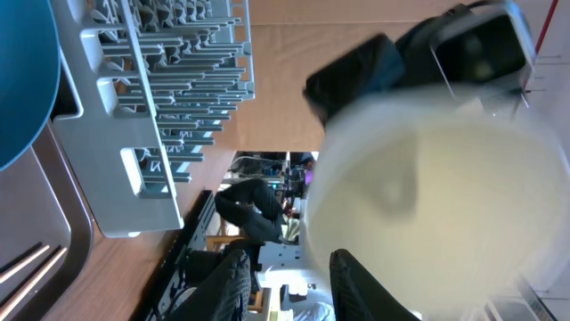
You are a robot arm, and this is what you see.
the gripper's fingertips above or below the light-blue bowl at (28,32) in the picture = below
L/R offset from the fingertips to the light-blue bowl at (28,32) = left: 19 cm
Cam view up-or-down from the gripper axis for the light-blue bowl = up
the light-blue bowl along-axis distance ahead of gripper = 17 cm
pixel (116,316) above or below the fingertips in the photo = below
